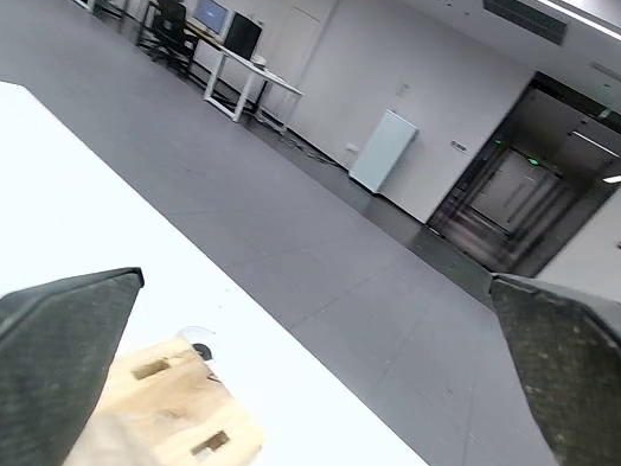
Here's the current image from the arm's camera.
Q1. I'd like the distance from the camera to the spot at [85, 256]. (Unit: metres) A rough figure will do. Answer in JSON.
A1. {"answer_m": 0.38}

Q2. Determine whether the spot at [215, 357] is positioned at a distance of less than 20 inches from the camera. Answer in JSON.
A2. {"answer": true}

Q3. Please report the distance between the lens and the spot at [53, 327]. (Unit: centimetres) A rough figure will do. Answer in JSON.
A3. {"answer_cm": 7}

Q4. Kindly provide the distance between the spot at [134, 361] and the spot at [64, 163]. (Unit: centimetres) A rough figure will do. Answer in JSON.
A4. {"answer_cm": 36}

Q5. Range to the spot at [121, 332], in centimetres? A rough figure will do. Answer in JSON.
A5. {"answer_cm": 9}

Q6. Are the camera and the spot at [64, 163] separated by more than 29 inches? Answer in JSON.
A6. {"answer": false}

